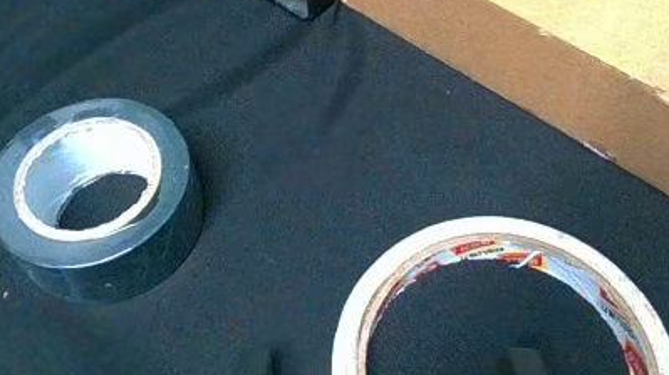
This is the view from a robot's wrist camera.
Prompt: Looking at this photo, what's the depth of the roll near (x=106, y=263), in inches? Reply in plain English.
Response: The distance from the camera to the roll near (x=106, y=263) is 6.9 in.

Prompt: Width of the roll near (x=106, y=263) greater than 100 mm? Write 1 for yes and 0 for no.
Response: 0

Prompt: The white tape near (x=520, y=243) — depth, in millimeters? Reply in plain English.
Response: Measured from the camera, the white tape near (x=520, y=243) is 198 mm away.

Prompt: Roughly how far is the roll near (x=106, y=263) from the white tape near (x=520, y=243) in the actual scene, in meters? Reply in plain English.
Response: The roll near (x=106, y=263) and the white tape near (x=520, y=243) are 0.118 m apart.

